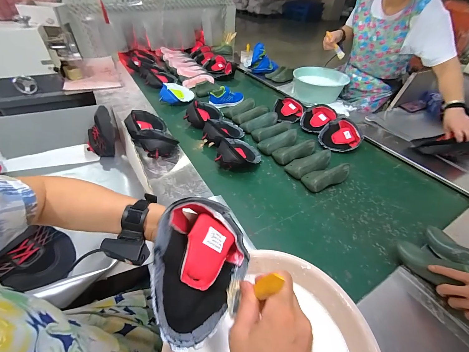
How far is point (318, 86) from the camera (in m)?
1.291
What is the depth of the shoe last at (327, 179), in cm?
80.3
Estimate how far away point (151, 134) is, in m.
0.841
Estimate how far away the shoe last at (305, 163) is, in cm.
84.5
